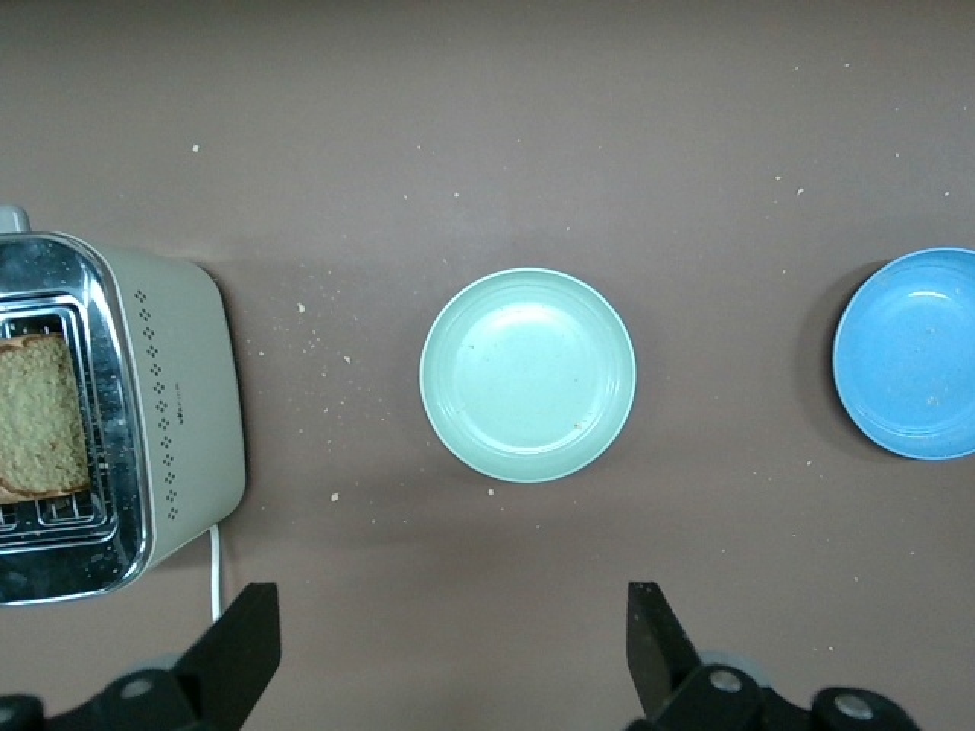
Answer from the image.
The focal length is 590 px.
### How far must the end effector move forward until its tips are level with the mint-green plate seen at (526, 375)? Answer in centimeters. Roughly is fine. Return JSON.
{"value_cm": 40}

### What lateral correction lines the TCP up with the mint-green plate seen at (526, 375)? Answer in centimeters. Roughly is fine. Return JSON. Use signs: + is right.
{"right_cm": 4}

